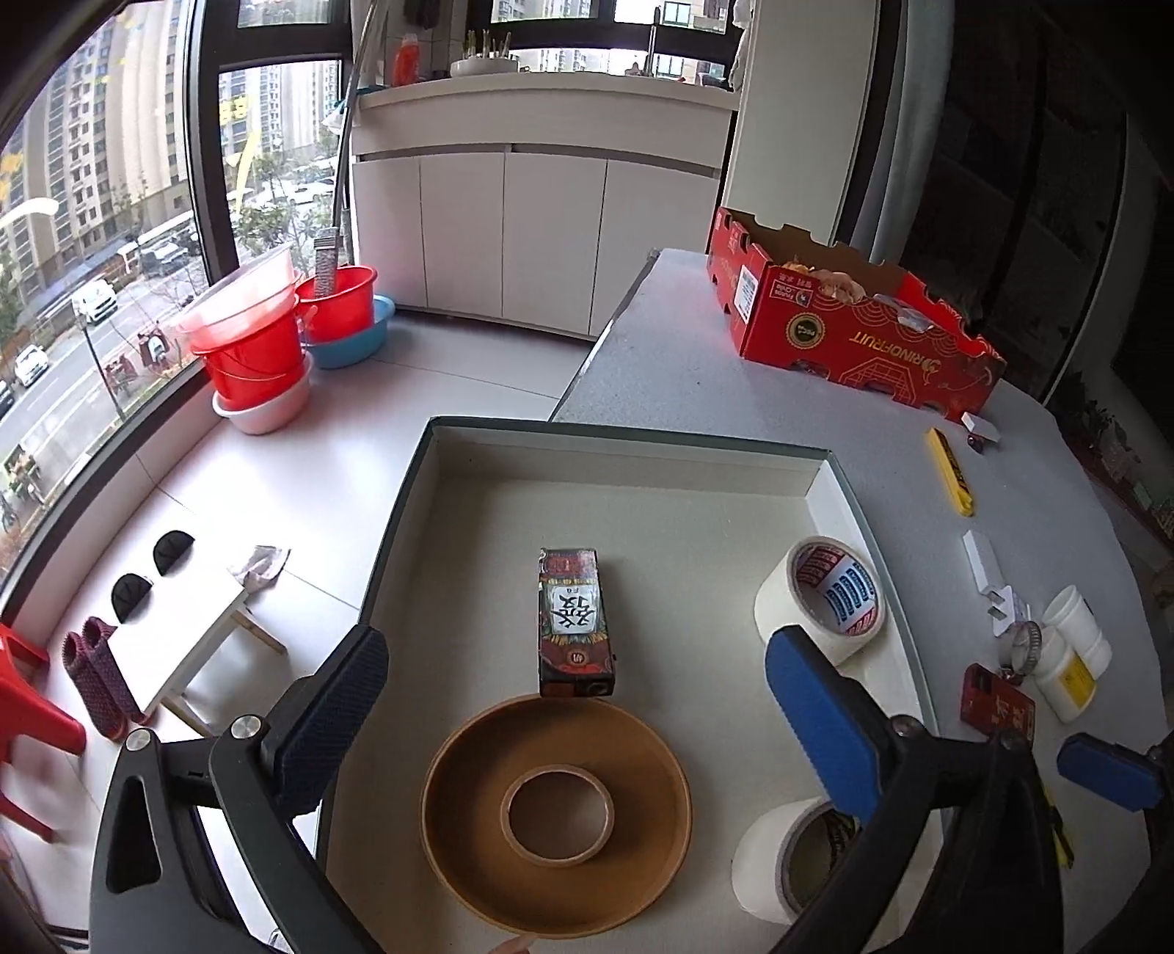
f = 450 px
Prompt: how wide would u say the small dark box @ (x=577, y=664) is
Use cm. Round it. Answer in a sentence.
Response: A grasp on the small dark box @ (x=577, y=664) requires a jaw opening of about 2 centimeters.

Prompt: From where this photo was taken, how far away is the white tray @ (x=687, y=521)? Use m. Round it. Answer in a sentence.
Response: From the lens, the white tray @ (x=687, y=521) is about 0.21 meters away.

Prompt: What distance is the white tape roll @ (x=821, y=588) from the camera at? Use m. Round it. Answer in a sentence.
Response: The white tape roll @ (x=821, y=588) is at a depth of 0.19 meters.

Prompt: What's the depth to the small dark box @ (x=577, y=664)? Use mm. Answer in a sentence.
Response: From the viewpoint of this photo, the small dark box @ (x=577, y=664) is 133 millimeters away.

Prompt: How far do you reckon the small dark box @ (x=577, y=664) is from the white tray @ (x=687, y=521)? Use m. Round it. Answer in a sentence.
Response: The distance separating the small dark box @ (x=577, y=664) and the white tray @ (x=687, y=521) is roughly 0.11 meters.

